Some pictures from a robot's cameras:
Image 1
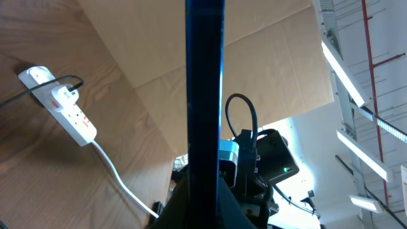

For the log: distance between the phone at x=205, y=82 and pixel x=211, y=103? 6mm
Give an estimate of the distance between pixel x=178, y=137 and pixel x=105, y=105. 443mm
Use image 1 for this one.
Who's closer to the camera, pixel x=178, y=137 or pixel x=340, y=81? pixel x=178, y=137
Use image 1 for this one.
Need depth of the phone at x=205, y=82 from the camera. 59mm
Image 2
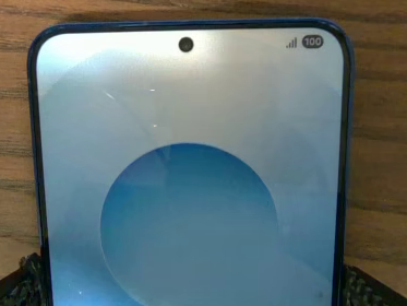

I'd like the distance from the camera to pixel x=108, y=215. 88mm
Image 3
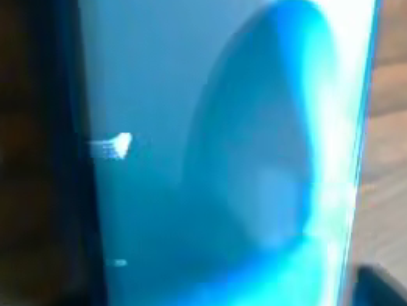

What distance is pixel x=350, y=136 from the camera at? 107mm
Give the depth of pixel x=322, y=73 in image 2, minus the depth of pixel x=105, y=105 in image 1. -601mm
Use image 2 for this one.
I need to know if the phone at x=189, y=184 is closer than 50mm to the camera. no
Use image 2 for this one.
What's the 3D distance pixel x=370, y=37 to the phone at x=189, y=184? 58mm
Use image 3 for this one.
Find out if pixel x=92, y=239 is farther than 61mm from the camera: yes
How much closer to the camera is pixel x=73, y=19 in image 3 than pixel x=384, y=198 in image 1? 4035mm
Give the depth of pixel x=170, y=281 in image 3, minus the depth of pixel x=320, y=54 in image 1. -721mm
